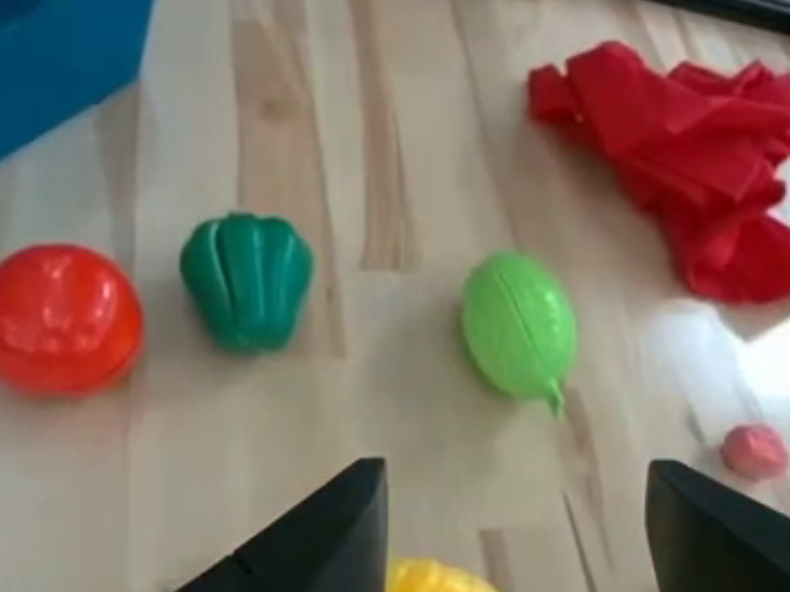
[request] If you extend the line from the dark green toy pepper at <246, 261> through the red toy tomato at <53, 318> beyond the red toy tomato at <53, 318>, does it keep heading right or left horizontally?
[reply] Left
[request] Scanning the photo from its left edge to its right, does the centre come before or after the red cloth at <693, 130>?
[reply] Before
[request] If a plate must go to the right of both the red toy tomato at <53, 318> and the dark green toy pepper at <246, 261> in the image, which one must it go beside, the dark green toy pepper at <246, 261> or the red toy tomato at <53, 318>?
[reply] The dark green toy pepper
